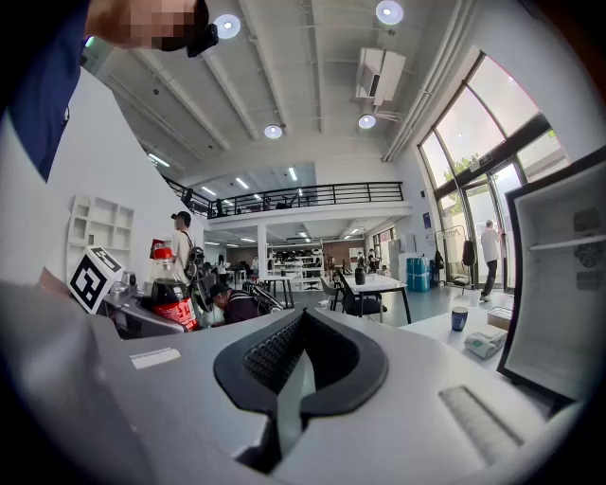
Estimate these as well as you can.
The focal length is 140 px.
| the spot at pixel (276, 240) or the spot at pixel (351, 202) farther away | the spot at pixel (276, 240) |
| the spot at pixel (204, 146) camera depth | 4.2 meters |
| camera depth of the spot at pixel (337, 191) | 4.8 meters |
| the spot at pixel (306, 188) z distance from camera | 5.1 meters |
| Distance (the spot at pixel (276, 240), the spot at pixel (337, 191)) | 3.0 meters |
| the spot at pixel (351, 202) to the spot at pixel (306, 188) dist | 1.7 meters |
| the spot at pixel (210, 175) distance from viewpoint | 4.7 meters |
